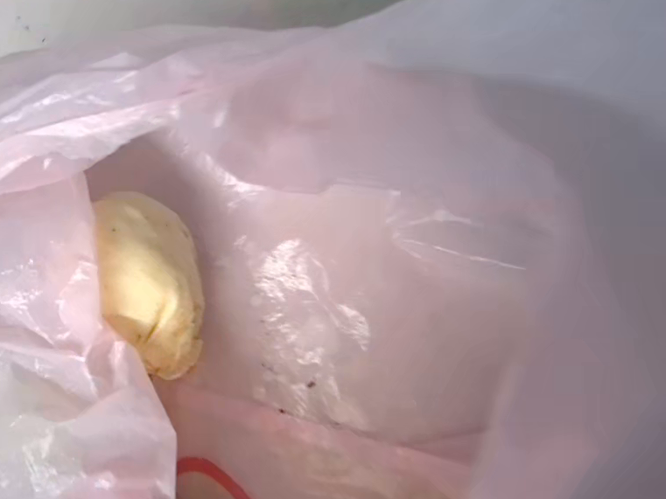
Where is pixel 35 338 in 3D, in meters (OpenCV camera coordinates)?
(-0.116, 0.034, 0.214)

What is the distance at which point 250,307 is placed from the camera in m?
0.290

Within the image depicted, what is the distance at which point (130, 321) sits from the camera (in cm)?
23.4

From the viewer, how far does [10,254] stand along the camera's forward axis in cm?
20.5

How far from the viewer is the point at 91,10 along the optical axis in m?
0.308

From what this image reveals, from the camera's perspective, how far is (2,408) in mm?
213

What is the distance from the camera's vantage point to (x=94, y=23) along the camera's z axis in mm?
308

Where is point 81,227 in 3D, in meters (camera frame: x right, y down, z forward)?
(-0.096, -0.007, 0.213)

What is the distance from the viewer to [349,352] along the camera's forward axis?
11.33 inches

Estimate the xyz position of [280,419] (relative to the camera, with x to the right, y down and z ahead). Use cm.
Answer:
(-2.7, 7.4, 28.6)

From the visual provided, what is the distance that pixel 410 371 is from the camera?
11.31 inches

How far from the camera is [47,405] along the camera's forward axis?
0.213 m
